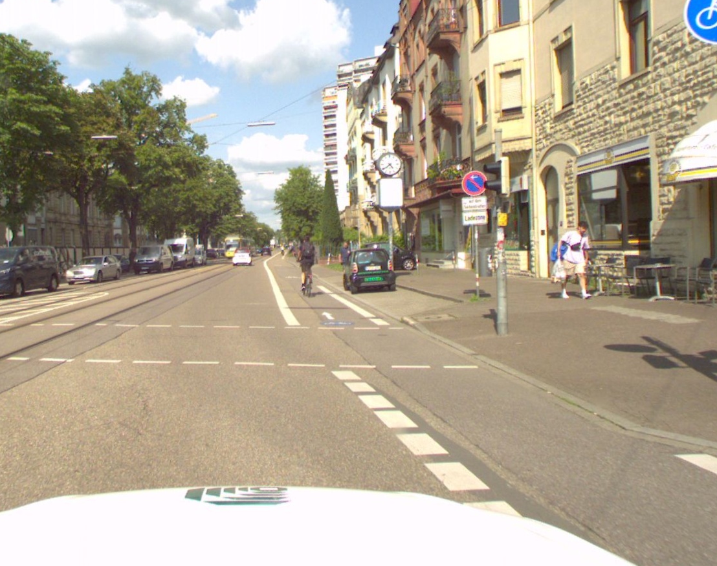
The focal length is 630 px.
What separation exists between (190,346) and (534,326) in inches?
221

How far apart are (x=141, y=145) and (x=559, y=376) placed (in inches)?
1716

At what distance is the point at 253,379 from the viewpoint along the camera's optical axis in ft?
23.5

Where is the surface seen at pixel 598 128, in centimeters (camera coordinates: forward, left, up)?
(1829, -610, 412)

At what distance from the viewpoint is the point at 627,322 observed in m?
11.1

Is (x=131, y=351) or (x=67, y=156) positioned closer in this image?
(x=131, y=351)

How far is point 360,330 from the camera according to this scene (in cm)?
1190

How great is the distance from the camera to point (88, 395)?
6101mm

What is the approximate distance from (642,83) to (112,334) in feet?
43.7

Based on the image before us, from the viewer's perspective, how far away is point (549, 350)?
9.15m

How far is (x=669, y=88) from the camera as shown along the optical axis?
1513 centimetres

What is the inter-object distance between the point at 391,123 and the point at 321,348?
42116 millimetres

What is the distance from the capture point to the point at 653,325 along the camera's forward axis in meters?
10.6

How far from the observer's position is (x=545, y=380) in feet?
24.4

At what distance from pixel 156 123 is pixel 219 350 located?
45.9m

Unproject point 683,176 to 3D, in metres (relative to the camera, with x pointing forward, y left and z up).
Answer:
(12.84, -5.65, 1.96)

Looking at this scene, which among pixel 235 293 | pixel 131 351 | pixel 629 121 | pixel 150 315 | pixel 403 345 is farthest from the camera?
pixel 235 293

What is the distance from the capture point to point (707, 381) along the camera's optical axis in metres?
7.23

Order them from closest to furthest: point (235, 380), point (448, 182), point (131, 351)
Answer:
point (235, 380) → point (131, 351) → point (448, 182)

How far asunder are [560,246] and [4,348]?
40.0ft

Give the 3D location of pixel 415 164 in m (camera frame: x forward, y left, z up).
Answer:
(42.12, -3.21, 7.64)

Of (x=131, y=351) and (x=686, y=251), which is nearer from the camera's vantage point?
(x=131, y=351)

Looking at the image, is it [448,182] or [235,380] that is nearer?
[235,380]
